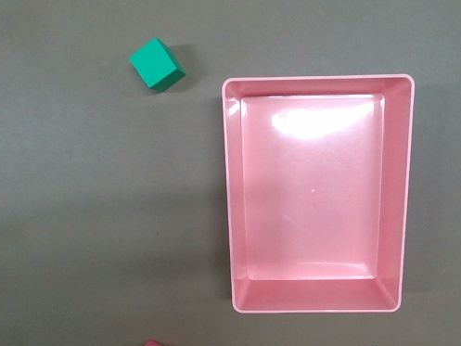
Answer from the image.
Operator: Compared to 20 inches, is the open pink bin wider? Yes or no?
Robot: No.
